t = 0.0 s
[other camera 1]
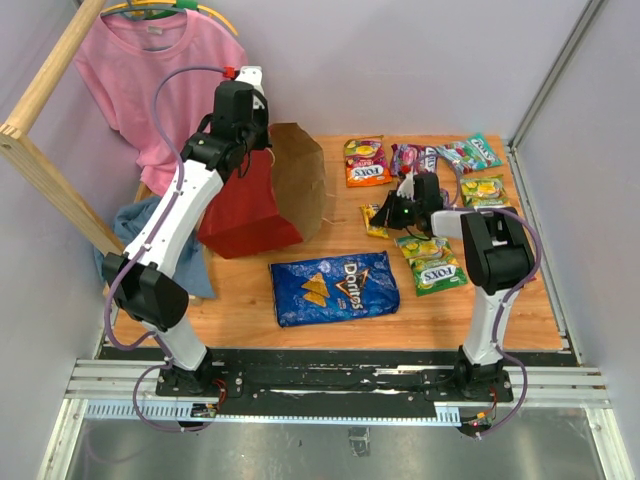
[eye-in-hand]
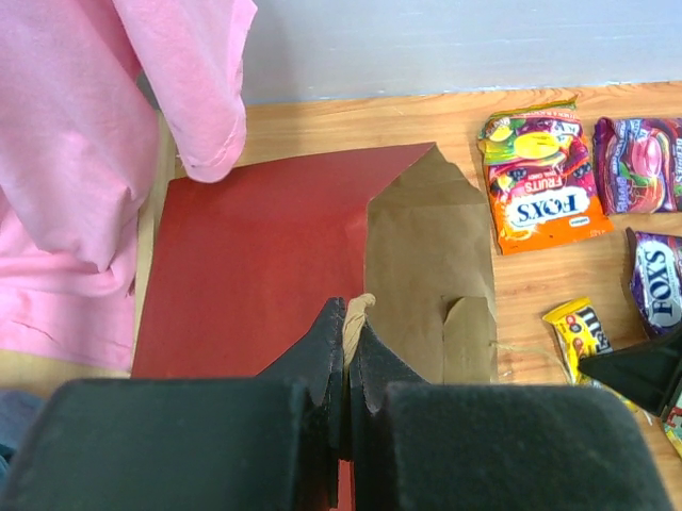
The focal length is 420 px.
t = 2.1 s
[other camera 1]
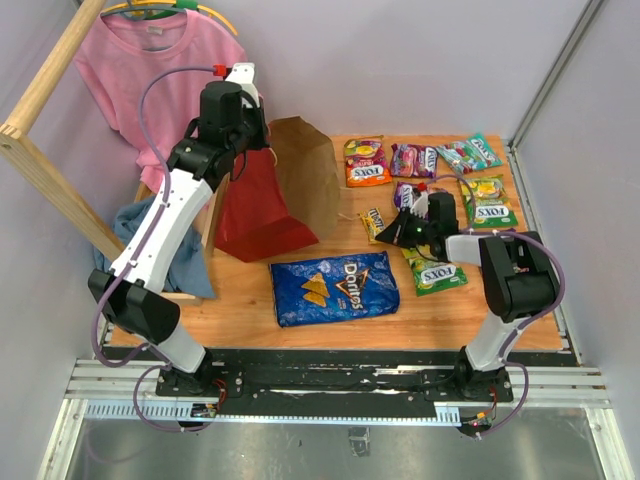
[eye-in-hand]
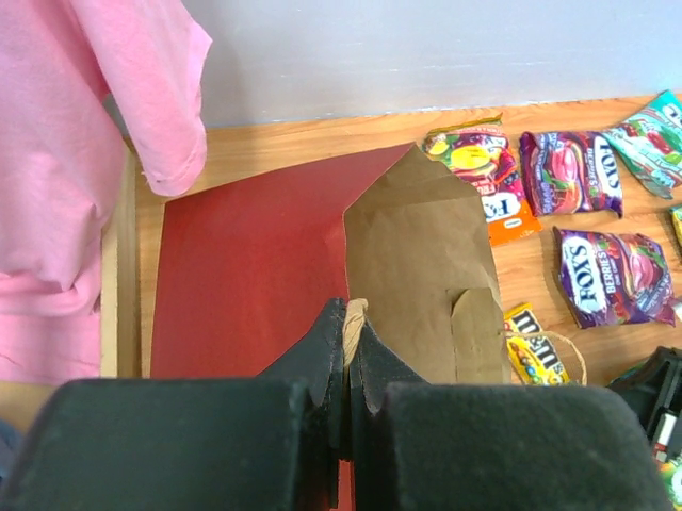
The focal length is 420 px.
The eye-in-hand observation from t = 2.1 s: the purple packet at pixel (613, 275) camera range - 21 inches
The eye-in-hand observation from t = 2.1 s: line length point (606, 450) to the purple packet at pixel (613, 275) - 23 inches
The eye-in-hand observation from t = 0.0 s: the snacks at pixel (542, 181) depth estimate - 19 inches
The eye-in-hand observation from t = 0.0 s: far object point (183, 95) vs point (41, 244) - point (41, 244)
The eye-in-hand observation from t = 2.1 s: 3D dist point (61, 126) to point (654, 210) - 28 inches
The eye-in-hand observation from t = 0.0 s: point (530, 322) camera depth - 18 inches
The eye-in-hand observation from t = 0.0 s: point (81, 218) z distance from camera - 14 inches
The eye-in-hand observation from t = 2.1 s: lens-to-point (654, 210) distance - 23 inches
